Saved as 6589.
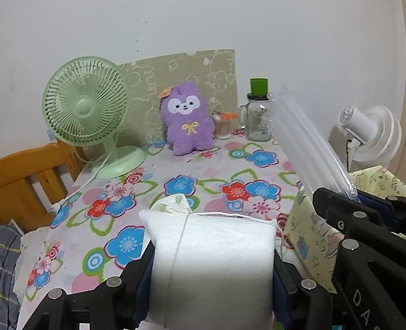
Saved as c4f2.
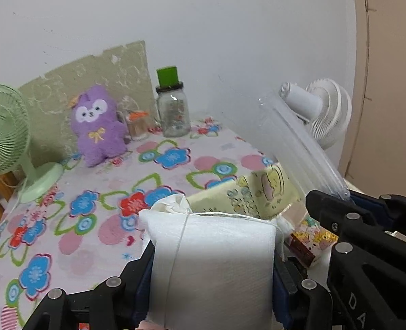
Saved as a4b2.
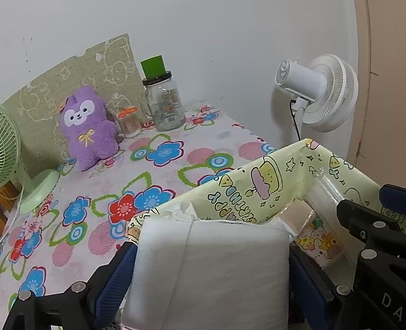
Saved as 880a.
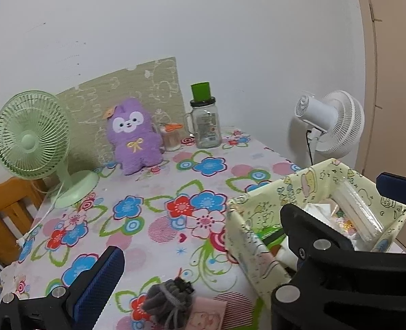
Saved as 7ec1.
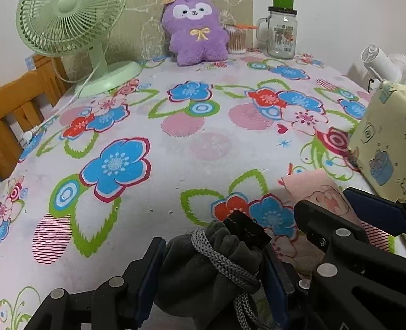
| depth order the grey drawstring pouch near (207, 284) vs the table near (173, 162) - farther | table |
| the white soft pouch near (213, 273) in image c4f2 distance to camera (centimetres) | 8.2 |
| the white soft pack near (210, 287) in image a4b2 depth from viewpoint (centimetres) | 7.9 |
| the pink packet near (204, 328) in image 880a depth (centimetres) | 18.2 |
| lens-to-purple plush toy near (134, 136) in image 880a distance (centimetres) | 54.4 |
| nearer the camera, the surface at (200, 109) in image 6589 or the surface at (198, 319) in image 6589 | surface at (198, 319) in image 6589 |
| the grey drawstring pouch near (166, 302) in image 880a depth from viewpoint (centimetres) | 20.1 |
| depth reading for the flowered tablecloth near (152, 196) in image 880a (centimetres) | 44.9 |
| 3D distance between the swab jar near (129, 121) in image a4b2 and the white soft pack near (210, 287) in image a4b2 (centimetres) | 51.6 |
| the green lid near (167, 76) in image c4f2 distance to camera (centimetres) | 48.4 |
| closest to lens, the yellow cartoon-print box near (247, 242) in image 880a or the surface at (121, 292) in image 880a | yellow cartoon-print box near (247, 242) in image 880a |
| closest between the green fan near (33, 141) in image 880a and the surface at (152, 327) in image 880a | surface at (152, 327) in image 880a |
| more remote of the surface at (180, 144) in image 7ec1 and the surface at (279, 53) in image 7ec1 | surface at (279, 53) in image 7ec1 |
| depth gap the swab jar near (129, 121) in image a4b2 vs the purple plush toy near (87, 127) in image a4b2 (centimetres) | 7.5 |
